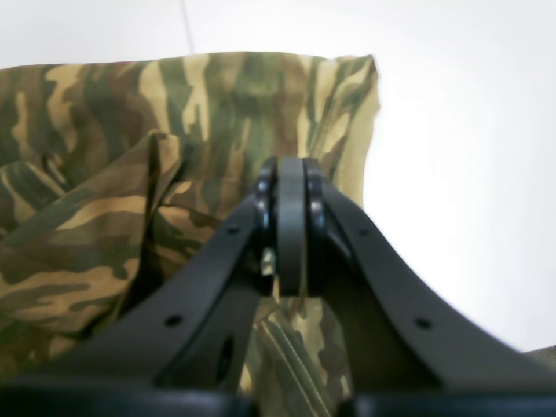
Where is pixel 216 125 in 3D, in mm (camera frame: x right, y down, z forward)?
(-35, -48, 187)

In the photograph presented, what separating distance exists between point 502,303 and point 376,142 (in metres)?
0.14

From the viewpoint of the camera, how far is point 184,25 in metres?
0.22

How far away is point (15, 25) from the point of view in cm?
22.2

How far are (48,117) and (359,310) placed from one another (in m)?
0.21

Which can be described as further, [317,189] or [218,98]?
[218,98]

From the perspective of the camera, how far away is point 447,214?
0.21 meters

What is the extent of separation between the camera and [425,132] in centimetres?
21.3

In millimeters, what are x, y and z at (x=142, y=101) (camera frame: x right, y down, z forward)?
(-79, -63, 190)

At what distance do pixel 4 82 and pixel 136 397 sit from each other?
241 millimetres

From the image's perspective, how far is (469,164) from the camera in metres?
0.21

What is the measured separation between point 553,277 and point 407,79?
0.17 m

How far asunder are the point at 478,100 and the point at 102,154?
0.811 ft

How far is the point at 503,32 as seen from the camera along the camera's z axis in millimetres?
216

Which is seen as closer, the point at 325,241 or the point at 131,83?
the point at 325,241

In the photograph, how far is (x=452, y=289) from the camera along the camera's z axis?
20.6 centimetres

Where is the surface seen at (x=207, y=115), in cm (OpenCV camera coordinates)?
(-4.1, -5.4, 18.7)

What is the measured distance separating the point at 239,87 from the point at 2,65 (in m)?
0.17

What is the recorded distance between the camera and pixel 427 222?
8.23 inches

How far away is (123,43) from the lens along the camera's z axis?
218mm

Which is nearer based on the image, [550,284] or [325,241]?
[325,241]
